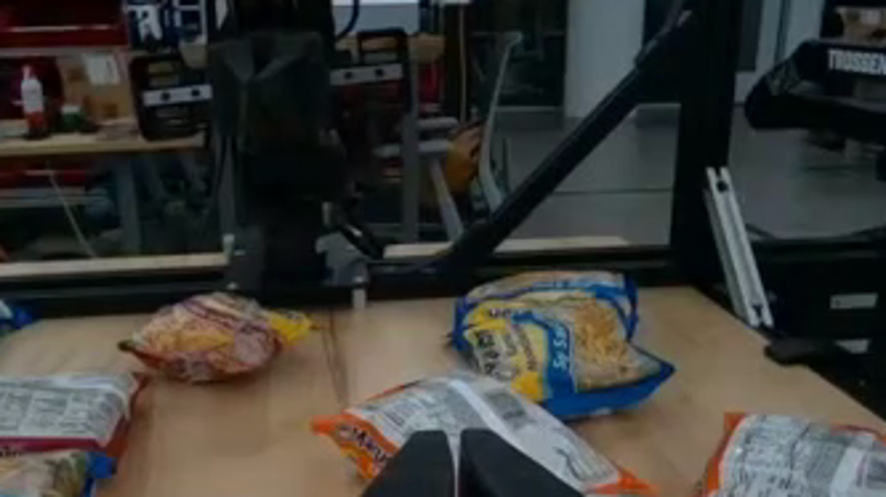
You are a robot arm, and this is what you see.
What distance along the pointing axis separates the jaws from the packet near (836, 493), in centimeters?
25.8 centimeters
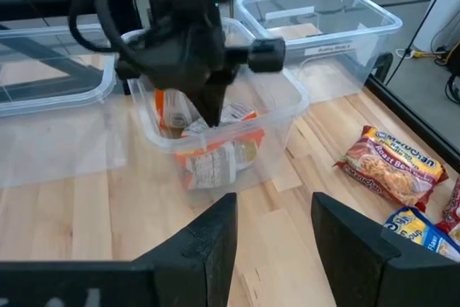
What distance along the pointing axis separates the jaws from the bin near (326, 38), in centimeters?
36.0 centimeters
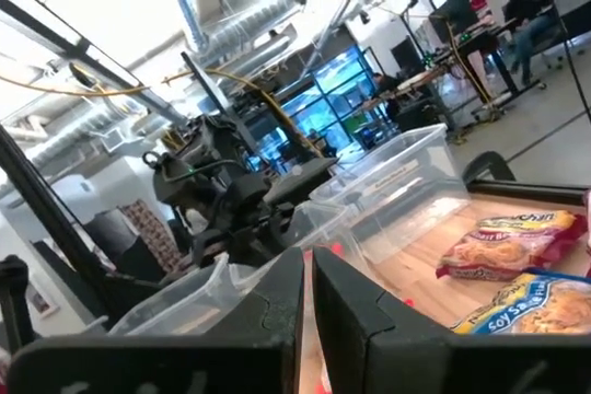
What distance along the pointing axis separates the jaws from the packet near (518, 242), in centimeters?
25.6 centimeters
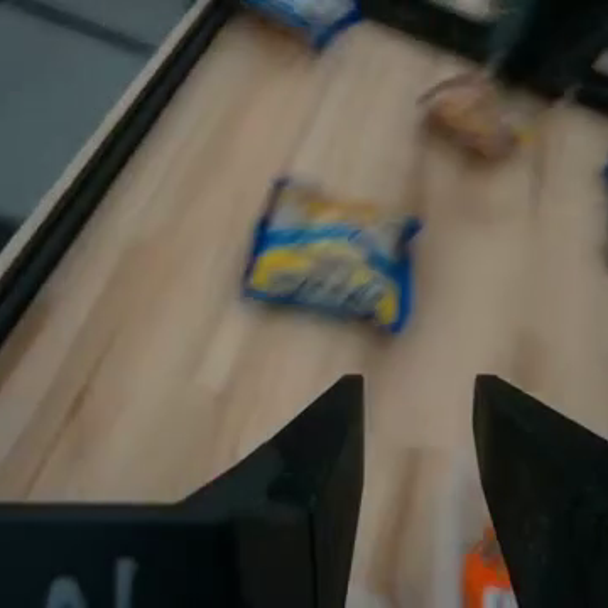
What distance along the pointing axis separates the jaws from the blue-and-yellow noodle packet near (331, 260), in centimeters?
33.3 centimeters
